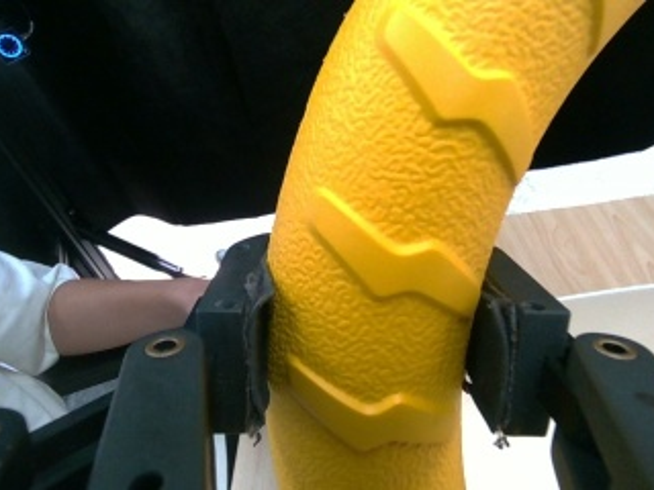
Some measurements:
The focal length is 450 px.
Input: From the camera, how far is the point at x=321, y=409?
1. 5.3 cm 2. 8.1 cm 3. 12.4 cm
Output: 2
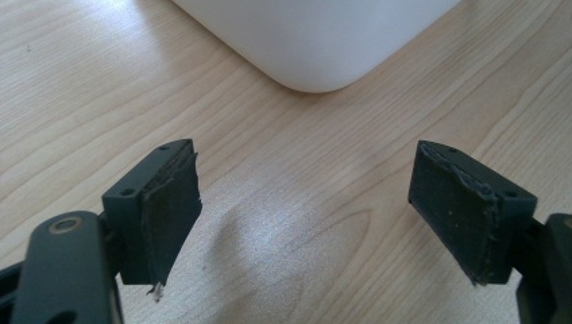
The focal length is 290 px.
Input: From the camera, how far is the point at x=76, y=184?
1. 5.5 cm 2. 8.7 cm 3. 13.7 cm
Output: 3
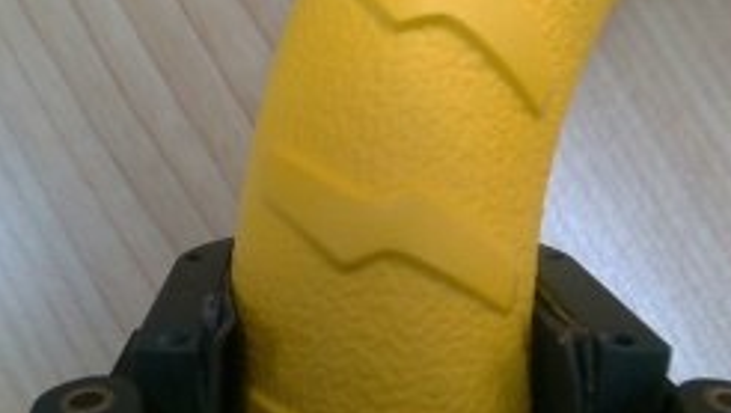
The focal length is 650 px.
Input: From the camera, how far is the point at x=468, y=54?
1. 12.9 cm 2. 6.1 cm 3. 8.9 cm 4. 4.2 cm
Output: 2
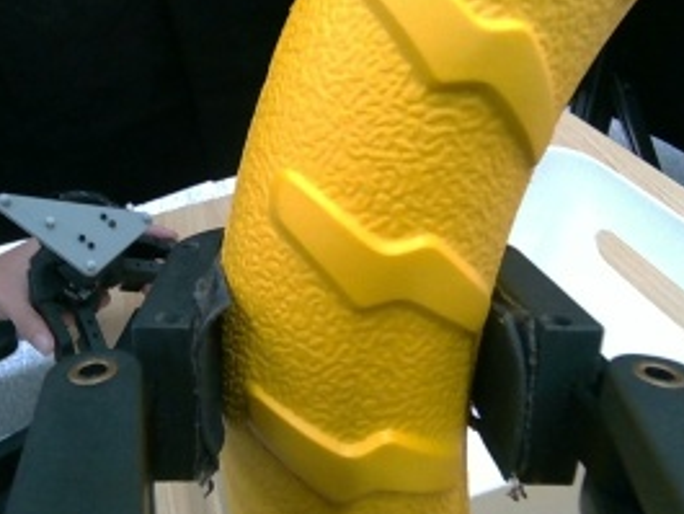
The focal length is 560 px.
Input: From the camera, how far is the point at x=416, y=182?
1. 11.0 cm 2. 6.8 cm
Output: 2
